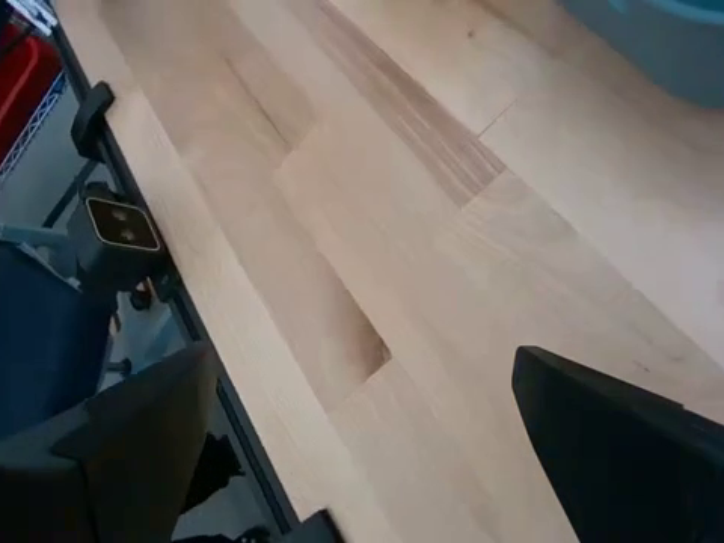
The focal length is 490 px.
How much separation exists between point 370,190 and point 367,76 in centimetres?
6.5

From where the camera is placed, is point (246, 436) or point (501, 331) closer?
point (501, 331)

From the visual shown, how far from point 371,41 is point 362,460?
0.217 meters

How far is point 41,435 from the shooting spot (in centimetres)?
6.0

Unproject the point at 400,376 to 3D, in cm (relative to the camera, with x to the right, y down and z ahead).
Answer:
(1.7, 4.8, 22.8)

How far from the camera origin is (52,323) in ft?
2.969

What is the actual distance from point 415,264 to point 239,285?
112 millimetres

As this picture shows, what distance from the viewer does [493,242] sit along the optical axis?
217 millimetres

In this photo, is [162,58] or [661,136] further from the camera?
[162,58]

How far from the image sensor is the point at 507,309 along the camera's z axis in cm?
21.0

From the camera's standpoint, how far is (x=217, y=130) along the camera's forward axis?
318mm

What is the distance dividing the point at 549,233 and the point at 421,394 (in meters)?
0.088

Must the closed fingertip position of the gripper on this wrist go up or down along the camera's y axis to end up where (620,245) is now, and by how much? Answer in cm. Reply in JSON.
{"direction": "up", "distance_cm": 2.9}

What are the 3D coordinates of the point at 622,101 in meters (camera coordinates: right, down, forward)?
(0.102, -0.067, 0.202)

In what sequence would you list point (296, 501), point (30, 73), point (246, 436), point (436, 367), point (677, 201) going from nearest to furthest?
point (677, 201) → point (436, 367) → point (296, 501) → point (246, 436) → point (30, 73)

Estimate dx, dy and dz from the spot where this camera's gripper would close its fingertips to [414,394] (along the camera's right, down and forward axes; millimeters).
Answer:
(22, 36, 114)

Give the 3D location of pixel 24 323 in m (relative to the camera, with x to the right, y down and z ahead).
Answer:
(-0.703, 0.109, 0.954)

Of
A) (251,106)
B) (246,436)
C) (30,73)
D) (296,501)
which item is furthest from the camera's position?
(30,73)

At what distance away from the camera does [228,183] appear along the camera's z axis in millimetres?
305

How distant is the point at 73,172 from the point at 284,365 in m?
2.173

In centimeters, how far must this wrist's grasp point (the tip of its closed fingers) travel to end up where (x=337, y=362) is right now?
13.9

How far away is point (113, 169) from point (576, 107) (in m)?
0.331

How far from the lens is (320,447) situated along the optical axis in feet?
0.796

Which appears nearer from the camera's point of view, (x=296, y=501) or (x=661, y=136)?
(x=661, y=136)

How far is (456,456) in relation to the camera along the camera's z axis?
8.26 inches

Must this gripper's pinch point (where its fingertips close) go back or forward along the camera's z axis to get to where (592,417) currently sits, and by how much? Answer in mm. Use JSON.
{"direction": "back", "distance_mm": 26}

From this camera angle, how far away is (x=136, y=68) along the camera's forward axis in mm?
379
